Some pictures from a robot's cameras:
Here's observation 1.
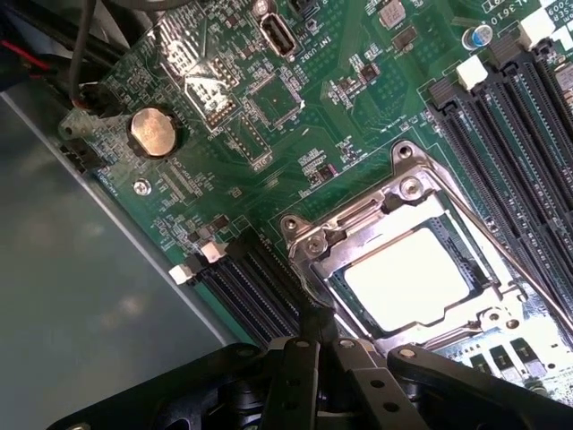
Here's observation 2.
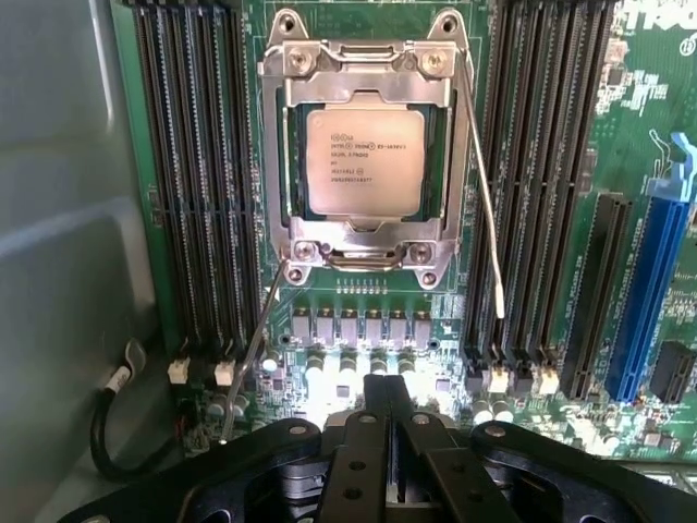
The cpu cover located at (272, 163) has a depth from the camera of 16.3cm.
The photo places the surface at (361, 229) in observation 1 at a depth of 14.5cm.
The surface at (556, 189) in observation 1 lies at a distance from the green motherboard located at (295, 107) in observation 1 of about 10.3cm.
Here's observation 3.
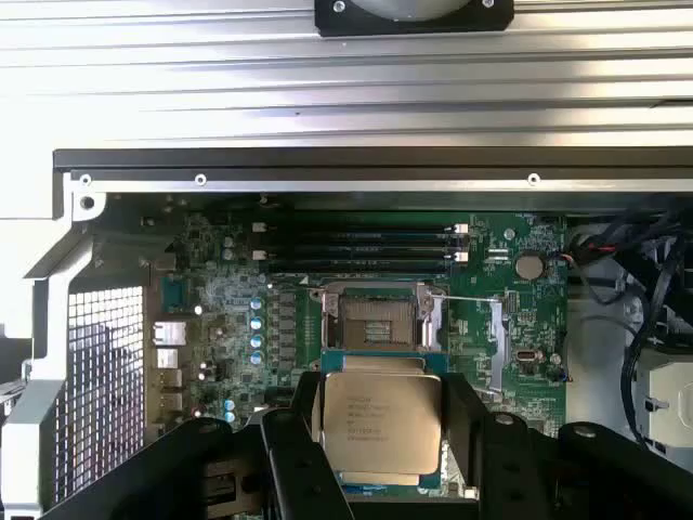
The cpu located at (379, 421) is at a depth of 13.3cm.
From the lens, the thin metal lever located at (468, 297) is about 32.2cm away.
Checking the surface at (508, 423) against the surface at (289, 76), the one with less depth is the surface at (508, 423).
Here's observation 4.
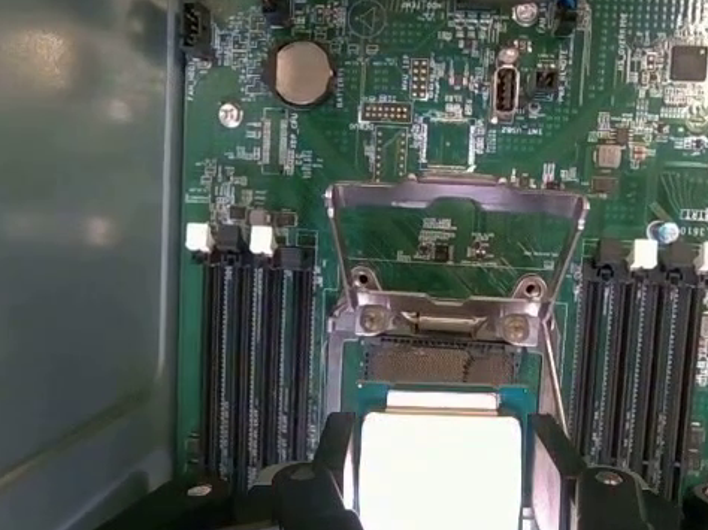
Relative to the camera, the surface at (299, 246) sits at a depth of 18.2cm.
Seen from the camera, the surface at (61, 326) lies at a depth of 14.8cm.
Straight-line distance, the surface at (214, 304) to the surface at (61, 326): 5.6cm.
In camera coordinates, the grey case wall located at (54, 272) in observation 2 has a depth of 13.3cm.
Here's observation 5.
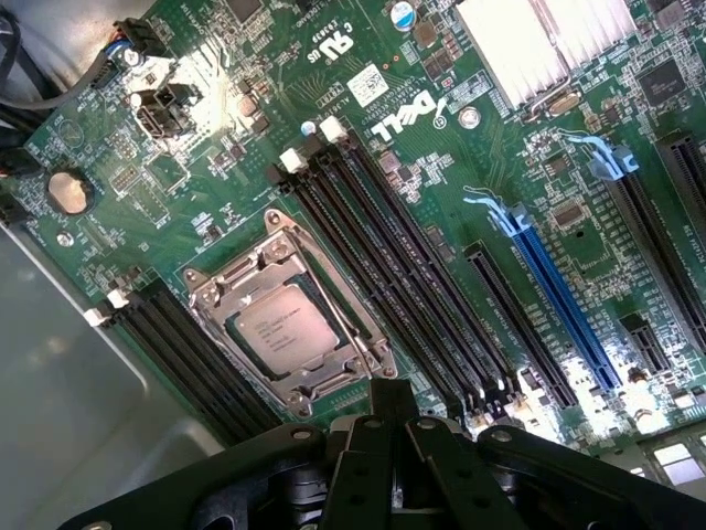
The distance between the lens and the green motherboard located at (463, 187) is 17.8cm.
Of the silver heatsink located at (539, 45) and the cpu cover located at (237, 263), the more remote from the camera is the cpu cover.
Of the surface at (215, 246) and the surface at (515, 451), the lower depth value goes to the surface at (515, 451).
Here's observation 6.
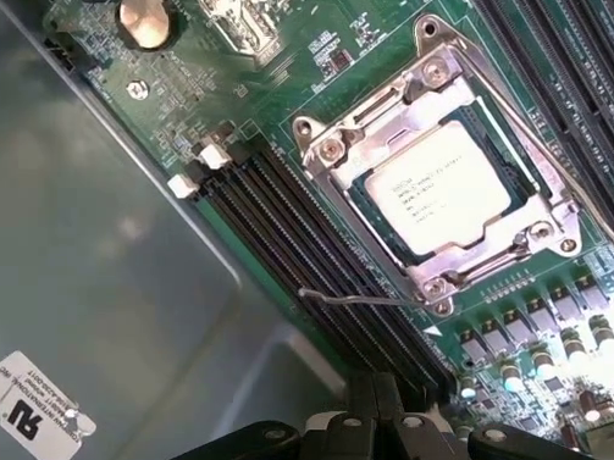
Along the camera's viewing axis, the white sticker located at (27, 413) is 12.1cm out.
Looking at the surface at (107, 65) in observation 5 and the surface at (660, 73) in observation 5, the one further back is the surface at (107, 65) in observation 5.
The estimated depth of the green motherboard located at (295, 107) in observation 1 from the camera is 13.7cm.
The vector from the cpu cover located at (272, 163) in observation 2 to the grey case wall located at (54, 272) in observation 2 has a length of 8.1cm.
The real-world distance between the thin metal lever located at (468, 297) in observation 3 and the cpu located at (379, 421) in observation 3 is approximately 20.7cm.
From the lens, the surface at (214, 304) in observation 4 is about 19.8cm away.
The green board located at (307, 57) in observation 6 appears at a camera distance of 17.5cm.
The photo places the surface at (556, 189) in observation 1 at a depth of 13.1cm.
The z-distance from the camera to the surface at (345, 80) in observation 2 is 14.7cm.
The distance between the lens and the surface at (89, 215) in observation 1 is 15.4cm.
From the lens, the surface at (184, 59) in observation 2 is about 15.0cm away.
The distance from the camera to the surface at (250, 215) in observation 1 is 15.8cm.
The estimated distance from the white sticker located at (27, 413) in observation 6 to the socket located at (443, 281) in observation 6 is 14.5cm.
